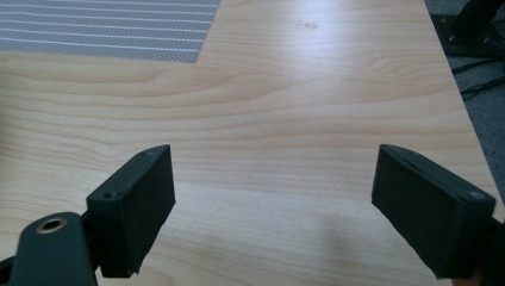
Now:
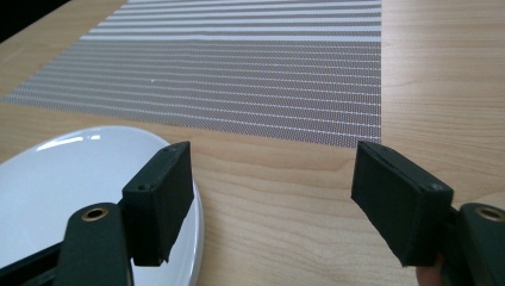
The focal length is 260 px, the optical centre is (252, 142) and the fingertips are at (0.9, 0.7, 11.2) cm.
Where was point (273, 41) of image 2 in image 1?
out of view
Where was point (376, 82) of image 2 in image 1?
[215, 3]
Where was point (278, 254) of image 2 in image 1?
[64, 158]
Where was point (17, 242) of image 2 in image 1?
out of view
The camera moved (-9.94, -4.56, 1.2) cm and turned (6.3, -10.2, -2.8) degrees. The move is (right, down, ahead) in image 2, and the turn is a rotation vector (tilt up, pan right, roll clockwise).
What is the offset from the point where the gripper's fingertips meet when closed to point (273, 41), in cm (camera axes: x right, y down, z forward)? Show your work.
Match in image 1: out of view, so can't triangulate
Depth by eye ~ 31.5 cm
Right of the camera ~ 2.6 cm
Down from the camera ~ -12.4 cm
Offset = (right, down, depth) - fingertips = (2.6, -12.4, 31.5) - (0.9, 0.7, 11.2) = (1.7, -13.1, 20.3) cm
Between the fingers? no
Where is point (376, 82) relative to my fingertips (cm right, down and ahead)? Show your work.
Match in image 1: (215, 3)
Lens distortion: small
With the camera's turn undone = (215, 3) rotated by (-6.3, 10.2, 2.8) degrees = (268, 38)
Shift in x = 268 - 376 = -108 px
Pixels from centre = 268 - 252 = 16 px
Depth = (focal length * move right - pixels from centre * move ahead) / shift = (260 * (-9.94) - 16 * 1.2) / (-108) = (-2584.4 - 19.2) / (-108) = -2603.6 / (-108) = 24.1 cm
Right of the camera ~ 11.7 cm
Down from the camera ~ -5.6 cm
Offset = (right, down, depth) - fingertips = (11.7, -5.6, 24.1) - (0.9, 0.7, 11.2) = (10.8, -6.3, 12.9) cm
Between the fingers? no
